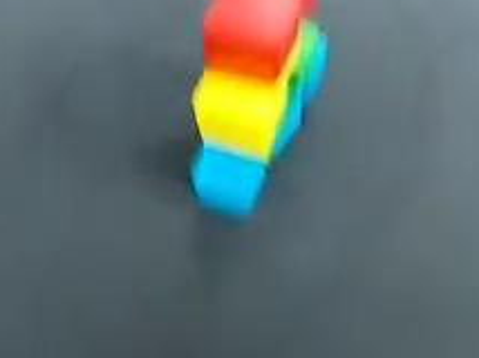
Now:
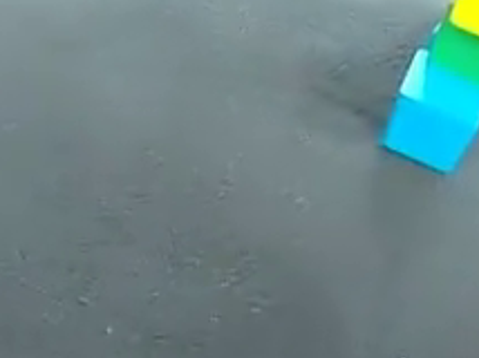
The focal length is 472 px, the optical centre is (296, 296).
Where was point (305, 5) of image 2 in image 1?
[152, 76]
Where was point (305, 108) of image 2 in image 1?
[146, 179]
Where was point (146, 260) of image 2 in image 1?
[57, 306]
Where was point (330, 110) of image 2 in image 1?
[163, 177]
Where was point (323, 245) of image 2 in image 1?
[157, 283]
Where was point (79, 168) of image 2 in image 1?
[11, 247]
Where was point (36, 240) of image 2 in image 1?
out of view
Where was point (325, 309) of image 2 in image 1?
[159, 326]
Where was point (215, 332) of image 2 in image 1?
[98, 346]
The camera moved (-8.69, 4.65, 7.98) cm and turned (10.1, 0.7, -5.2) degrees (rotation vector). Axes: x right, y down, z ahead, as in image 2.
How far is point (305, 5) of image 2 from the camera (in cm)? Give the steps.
In image 1: (152, 76)
Lens distortion: too large to triangulate
Depth ≈ 20.1 cm
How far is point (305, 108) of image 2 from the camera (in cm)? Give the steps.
In image 1: (146, 179)
Lens distortion: too large to triangulate
Depth ≈ 17.8 cm
